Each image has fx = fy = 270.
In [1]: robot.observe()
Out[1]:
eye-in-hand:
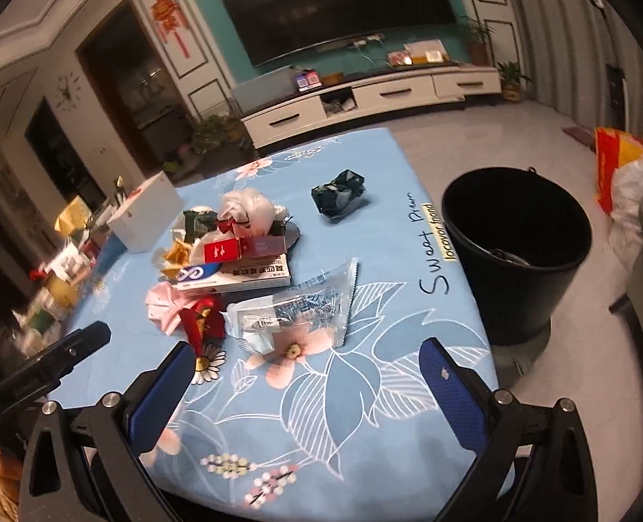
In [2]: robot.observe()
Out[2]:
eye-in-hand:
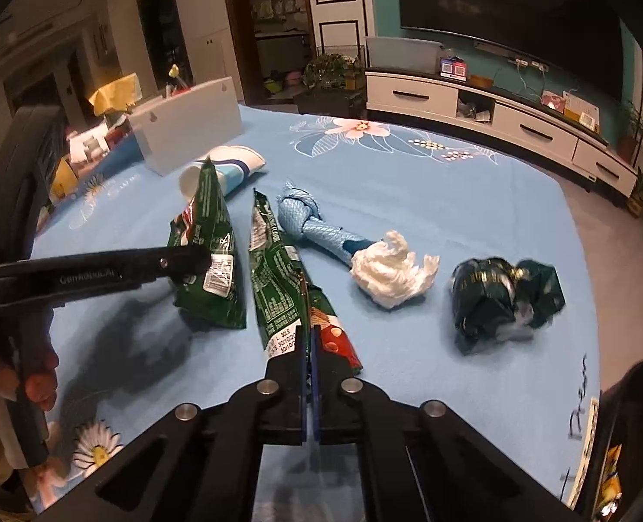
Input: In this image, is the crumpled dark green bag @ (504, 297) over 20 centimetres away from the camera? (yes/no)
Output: No
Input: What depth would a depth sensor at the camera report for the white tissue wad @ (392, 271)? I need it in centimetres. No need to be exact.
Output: 15
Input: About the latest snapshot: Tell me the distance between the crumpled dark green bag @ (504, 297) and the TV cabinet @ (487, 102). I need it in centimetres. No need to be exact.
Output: 168
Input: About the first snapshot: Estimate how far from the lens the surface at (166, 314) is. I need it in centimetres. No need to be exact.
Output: 27
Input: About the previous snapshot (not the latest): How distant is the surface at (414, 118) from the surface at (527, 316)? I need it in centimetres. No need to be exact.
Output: 182
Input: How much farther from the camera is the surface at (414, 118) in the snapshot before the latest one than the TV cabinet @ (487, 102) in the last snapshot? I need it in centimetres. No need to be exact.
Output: 49
